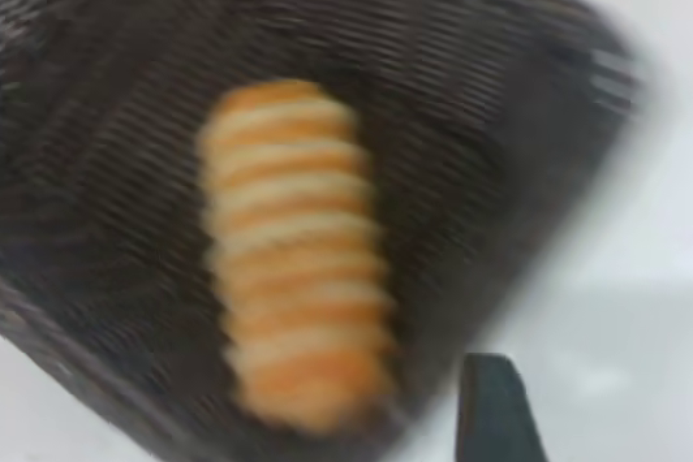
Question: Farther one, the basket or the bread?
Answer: basket

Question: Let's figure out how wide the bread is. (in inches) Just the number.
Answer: 2.6

